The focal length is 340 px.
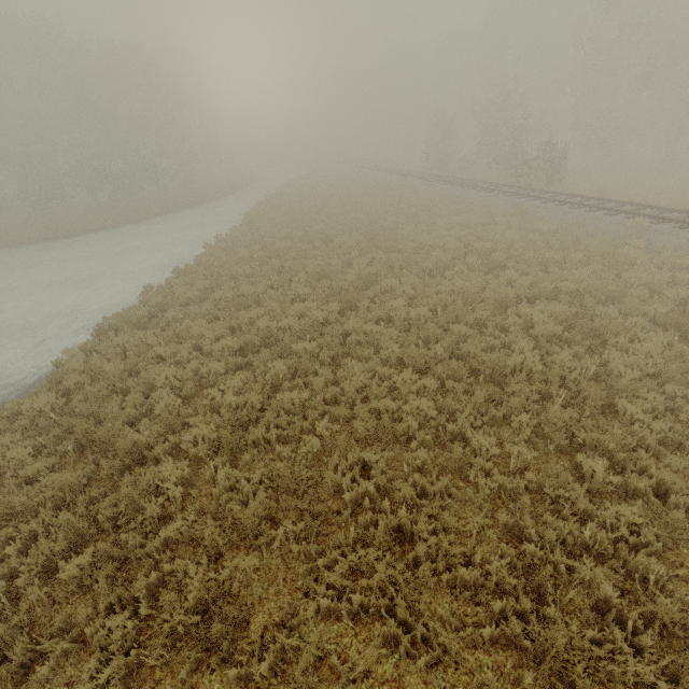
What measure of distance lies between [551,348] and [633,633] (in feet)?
18.7

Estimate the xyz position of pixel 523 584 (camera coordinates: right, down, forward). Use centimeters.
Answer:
(228, 304, 438)

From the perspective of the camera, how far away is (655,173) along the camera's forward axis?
24688 mm

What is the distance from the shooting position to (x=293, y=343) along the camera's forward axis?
895 cm

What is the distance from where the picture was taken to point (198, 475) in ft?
20.7

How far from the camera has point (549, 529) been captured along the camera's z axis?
4582 mm

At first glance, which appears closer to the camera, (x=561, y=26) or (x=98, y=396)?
(x=98, y=396)

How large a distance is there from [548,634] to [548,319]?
7295 millimetres

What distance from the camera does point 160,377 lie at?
8.09 metres

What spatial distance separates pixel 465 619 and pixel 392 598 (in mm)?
880

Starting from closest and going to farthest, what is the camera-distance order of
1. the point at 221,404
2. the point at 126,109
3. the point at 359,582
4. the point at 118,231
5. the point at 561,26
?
the point at 359,582 → the point at 221,404 → the point at 118,231 → the point at 561,26 → the point at 126,109

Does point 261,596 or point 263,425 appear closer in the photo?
point 261,596

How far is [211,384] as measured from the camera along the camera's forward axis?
855 centimetres

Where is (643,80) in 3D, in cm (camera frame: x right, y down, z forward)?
(1942, -1718, 2239)

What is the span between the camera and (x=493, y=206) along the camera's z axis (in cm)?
2066

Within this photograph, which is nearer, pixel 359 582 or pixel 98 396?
pixel 359 582

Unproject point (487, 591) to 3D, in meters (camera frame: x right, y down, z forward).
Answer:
(1.74, 3.02, 4.21)

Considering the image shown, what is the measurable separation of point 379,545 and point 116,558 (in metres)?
3.85

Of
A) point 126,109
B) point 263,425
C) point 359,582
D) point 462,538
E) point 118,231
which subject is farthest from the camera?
point 126,109

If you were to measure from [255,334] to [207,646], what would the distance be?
7322mm

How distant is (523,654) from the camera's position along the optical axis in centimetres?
373

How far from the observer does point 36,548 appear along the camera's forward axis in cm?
509
